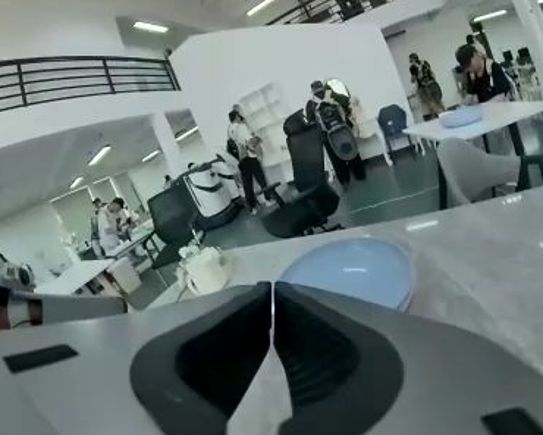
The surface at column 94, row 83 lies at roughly 8.9ft from the camera.
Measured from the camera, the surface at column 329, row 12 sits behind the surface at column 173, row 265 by 2.4ft.
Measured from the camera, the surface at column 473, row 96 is 4.5ft away.
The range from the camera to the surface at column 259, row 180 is 12.2ft.
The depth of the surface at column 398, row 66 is 13.3ft.
